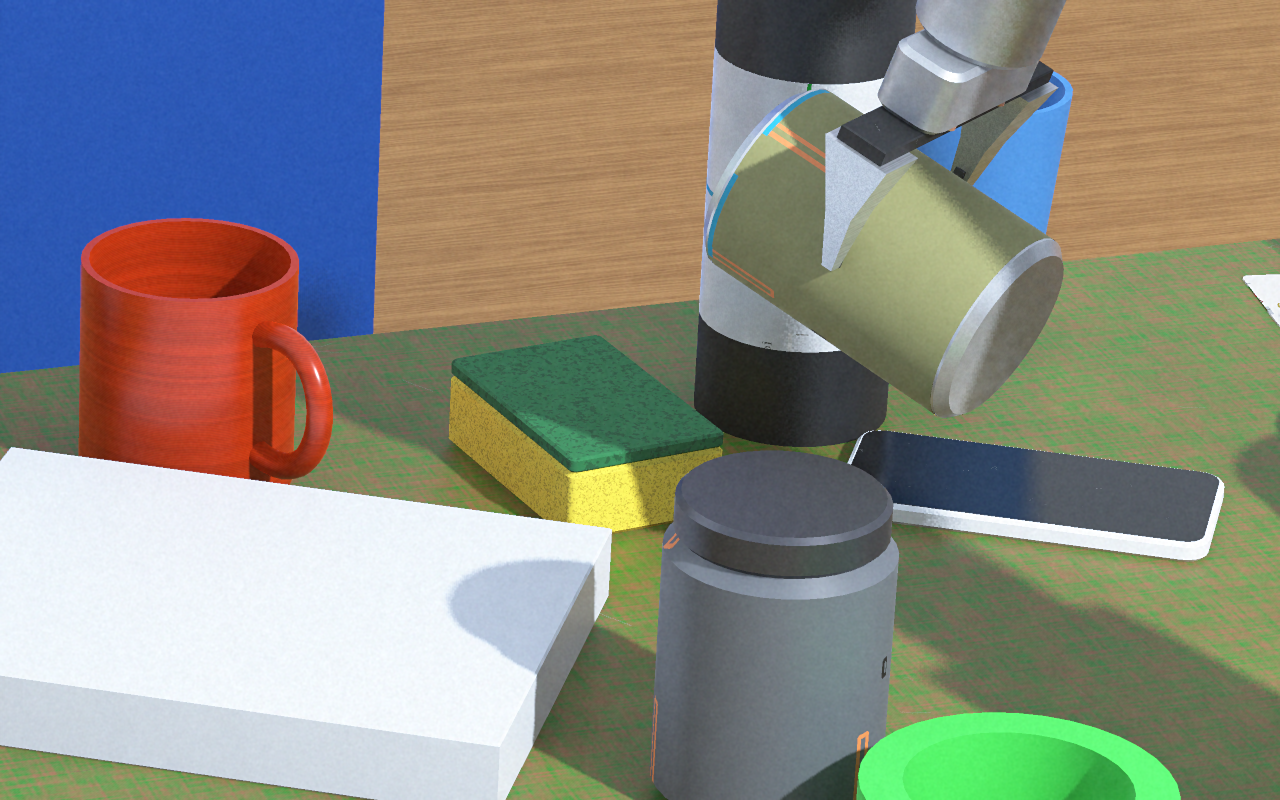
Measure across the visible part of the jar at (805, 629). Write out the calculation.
Actual size: about 7.8 cm
Opposite edges: (658, 621), (892, 634)
Size in the image = sqrt((892 - 658)^2 + (634 - 621)^2) = 234 px
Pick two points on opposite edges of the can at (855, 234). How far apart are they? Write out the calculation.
Actual size: about 12.6 cm
Opposite edges: (735, 154), (1028, 350)
Size in the image = sqrt((1028 - 735)^2 + (350 - 154)^2) = 353 px
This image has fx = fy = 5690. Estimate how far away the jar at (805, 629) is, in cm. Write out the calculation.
Depth = focal length * actual size / size in the image = 5690 * 7.8 / 234 = 189.7 cm
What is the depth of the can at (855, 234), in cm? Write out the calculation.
Depth = focal length * actual size / size in the image = 5690 * 12.6 / 353 = 203.1 cm
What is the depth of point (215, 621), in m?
1.98
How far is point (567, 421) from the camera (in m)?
2.13
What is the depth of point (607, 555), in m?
2.06
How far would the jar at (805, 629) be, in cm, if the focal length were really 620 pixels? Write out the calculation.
Depth = focal length * actual size / size in the image = 620 * 7.8 / 234 = 20.7 cm
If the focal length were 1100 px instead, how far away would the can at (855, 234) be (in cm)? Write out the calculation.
Depth = focal length * actual size / size in the image = 1100 * 12.6 / 353 = 39.3 cm
